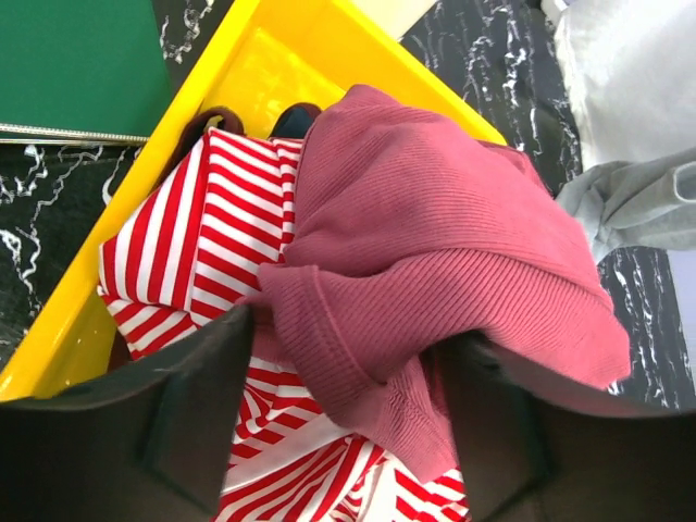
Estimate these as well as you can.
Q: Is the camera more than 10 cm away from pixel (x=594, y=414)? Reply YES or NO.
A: NO
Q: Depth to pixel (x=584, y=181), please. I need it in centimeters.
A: 51.1 cm
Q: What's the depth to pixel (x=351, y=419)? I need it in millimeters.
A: 139 mm
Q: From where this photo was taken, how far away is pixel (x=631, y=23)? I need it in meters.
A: 0.495 m
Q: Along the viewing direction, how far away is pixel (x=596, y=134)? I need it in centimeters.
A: 57.7 cm
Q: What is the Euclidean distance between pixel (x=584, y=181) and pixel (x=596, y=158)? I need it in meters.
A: 0.113 m
